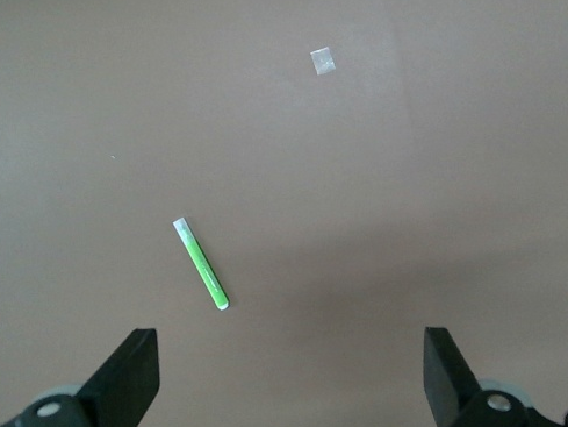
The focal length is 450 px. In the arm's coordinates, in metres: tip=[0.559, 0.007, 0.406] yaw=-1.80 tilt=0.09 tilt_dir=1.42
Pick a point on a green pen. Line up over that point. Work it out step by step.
Green pen: at (201, 263)
Where the gripper would land: (340, 185)
Offset right in the picture ≈ -0.182 m
Offset up in the picture ≈ -0.100 m
Picture right, in the arm's axes = (cos(yaw), sin(yaw)) = (cos(-1.80), sin(-1.80)) = (-0.227, -0.974)
Picture up, in the arm's axes = (-sin(yaw), cos(yaw)) = (0.974, -0.227)
Move = offset right * picture right + offset up * picture up = -0.182 * (-0.227, -0.974) + (-0.100) * (0.974, -0.227) = (-0.056, 0.200) m
Target = tip + move = (0.559, 0.007) + (-0.056, 0.200) = (0.503, 0.207) m
Length of the move = sqrt((-0.056)^2 + 0.200^2) = 0.208 m
Lined up before the move (within 0.02 m)? 0.208 >= 0.02, so no
